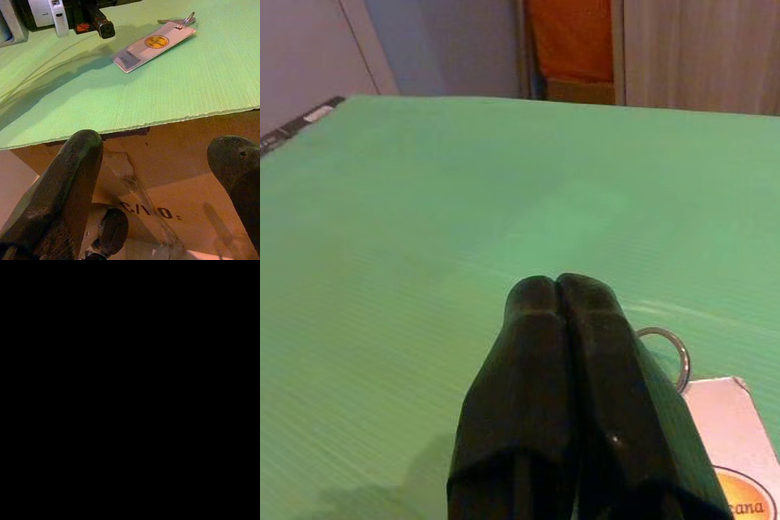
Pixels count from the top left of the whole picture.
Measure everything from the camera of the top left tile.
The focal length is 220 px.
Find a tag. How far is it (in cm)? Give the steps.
Pixel: (153, 46)
Edge pixels: (118, 65), (179, 29)
Span in pixels = √((179 − 118)² + (65 − 29)²) = 71 px
Physical span ≈ 8.0 cm
Distance from the camera = focal length × physical span ÷ span in pixels = 220 × 8.0 ÷ 71 = 24.8 cm
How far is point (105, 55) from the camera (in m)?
0.265
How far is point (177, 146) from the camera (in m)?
0.253
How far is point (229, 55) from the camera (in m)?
0.181
